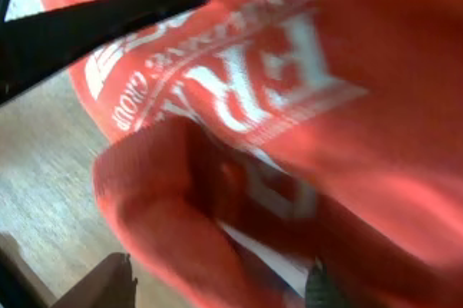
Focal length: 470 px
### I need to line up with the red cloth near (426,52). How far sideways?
Right by 5.9 cm.

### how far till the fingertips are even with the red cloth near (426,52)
About 5.6 cm.

